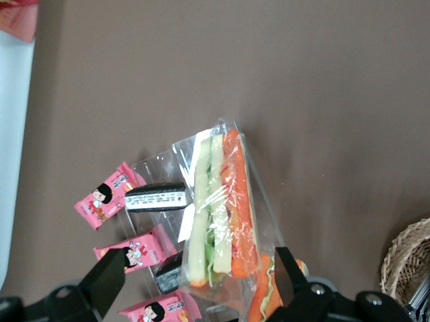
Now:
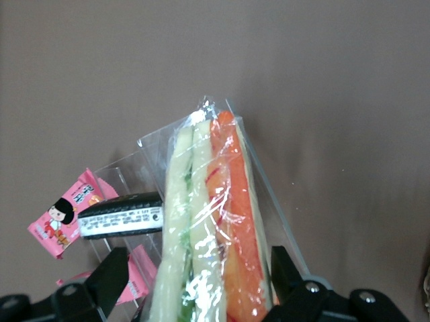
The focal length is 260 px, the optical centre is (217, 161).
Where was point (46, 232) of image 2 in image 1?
[89, 209]
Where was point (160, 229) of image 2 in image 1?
[183, 207]
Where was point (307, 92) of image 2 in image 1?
[298, 112]
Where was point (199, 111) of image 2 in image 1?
[215, 128]
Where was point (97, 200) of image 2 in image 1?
[130, 186]
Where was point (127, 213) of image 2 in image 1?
[160, 195]
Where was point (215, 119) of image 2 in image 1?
[226, 134]
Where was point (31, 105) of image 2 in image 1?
[78, 109]
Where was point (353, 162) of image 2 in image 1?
[331, 169]
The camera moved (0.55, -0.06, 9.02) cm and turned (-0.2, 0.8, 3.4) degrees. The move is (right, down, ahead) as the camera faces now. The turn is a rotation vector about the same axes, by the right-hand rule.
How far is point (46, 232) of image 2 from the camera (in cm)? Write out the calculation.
In image 1: (89, 209)
Lens distortion: small
With the camera's turn undone = (89, 209) rotated by (0.2, -0.8, -3.4) degrees = (88, 216)
Shift in x = 88 - 46 = 42 px
Pixels from centre = 88 - 217 = -129 px
Depth = (focal length · move right - pixels from centre · move ahead) / shift = (260 · 0.55 - (-129) · 9.02) / 42 = (143 - (-1163.58)) / 42 = 1306.58 / 42 = 31.1 cm
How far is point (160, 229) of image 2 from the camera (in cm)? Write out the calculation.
In image 1: (183, 207)
Lens distortion: small
With the camera's turn undone = (183, 207) rotated by (0.2, -0.8, -3.4) degrees = (182, 208)
Shift in x = 182 - 160 = 22 px
Pixels from centre = 182 - 217 = -35 px
Depth = (focal length · move right - pixels from centre · move ahead) / shift = (260 · 0.55 - (-35) · 9.02) / 22 = (143 - (-315.7)) / 22 = 458.7 / 22 = 20.8 cm
